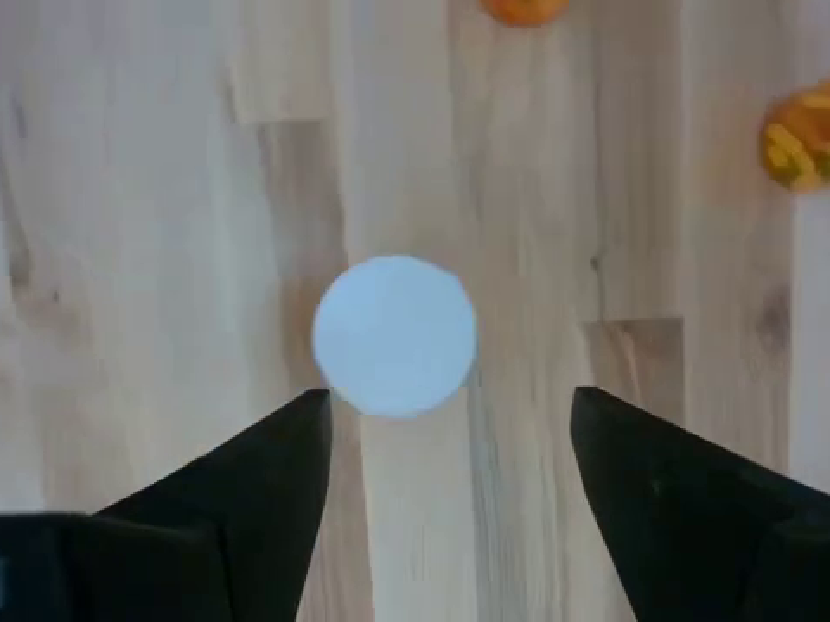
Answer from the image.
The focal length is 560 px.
1. Is the white cap @ (393, 339)'s width under 0.1 m? (yes/no)
yes
2. Range to the white cap @ (393, 339) in m? Roughly is fine.
0.15
